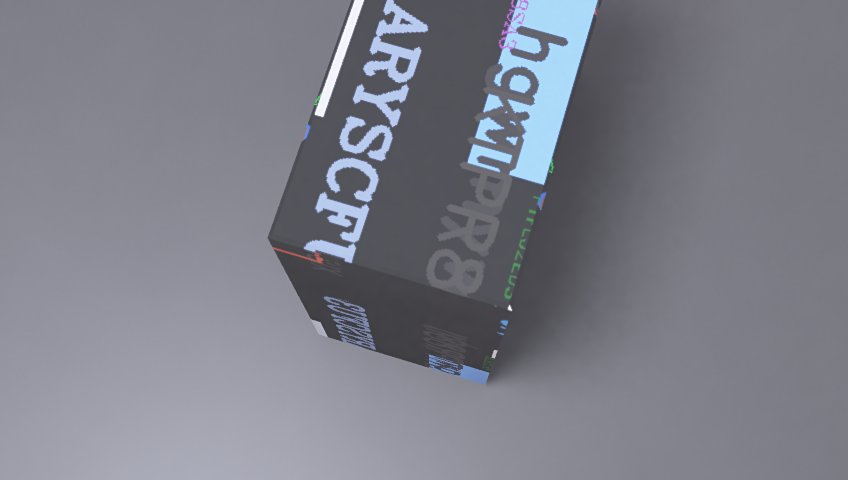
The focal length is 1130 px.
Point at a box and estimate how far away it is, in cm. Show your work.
Location: (429, 172)
Opposite edges: (307, 124), (545, 193)
Span in pixels = sqrt((545 - 307)^2 + (193 - 124)^2) = 248 px
Real span: about 4.3 cm
Distance = focal length * real span / span in pixels = 1130 * 4.3 / 248 = 19.6 cm
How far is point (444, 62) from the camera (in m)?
0.20
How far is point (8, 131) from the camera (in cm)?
29.9
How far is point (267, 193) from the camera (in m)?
0.29
